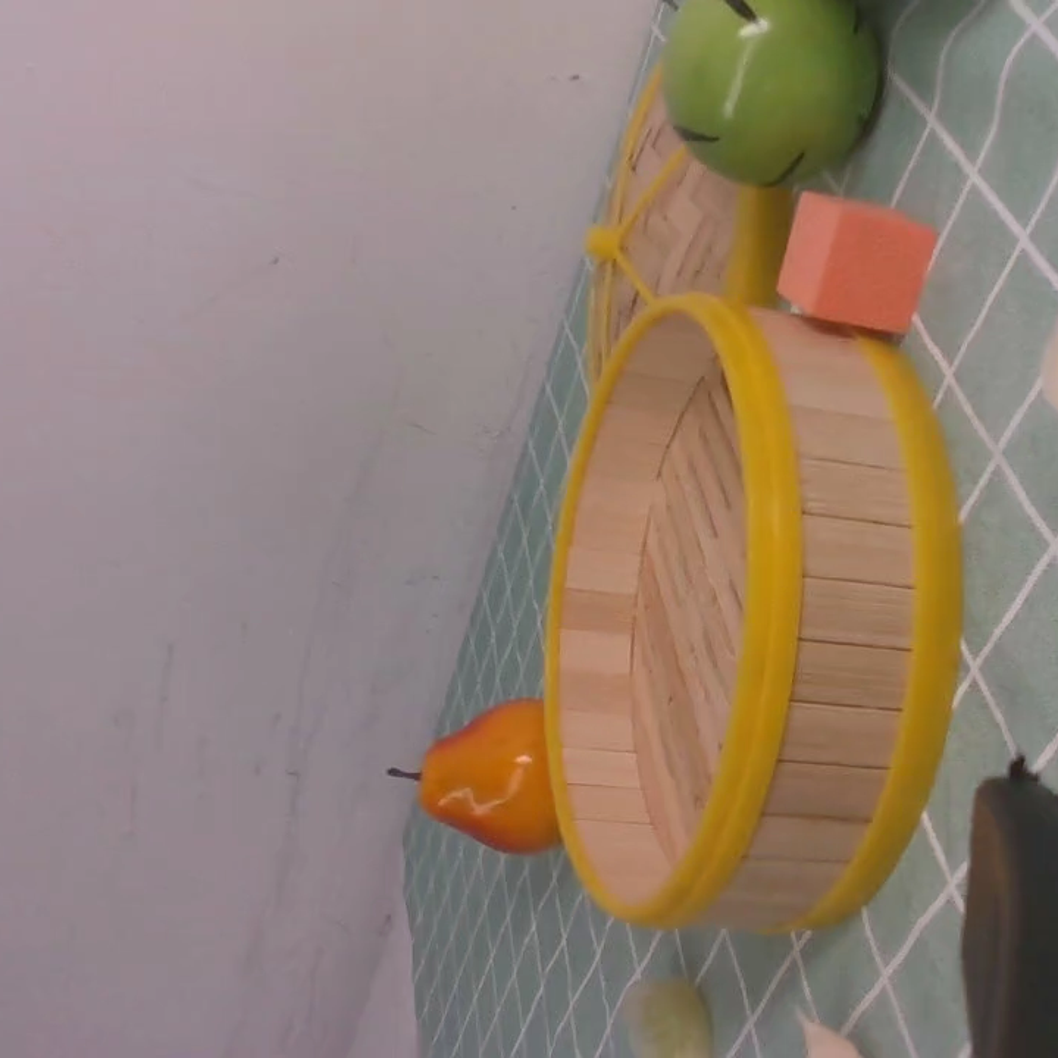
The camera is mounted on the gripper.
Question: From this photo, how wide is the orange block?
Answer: roughly 4.7 centimeters

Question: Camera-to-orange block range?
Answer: roughly 42.3 centimeters

